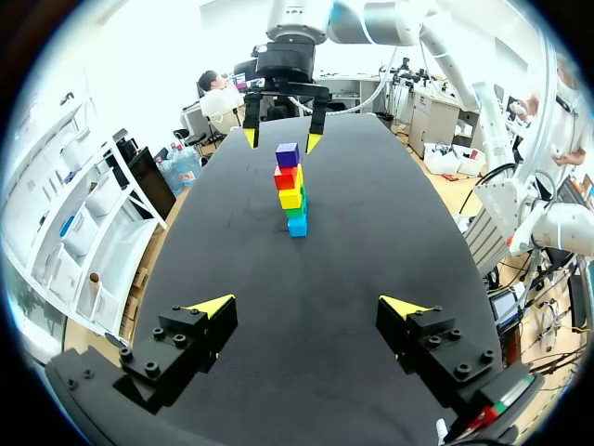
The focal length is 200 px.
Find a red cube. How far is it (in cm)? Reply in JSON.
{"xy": [285, 176], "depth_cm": 29.8}
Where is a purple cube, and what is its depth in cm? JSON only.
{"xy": [288, 152], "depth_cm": 28.6}
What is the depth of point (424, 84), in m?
1.46
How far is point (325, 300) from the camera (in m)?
0.28
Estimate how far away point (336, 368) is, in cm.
21.5
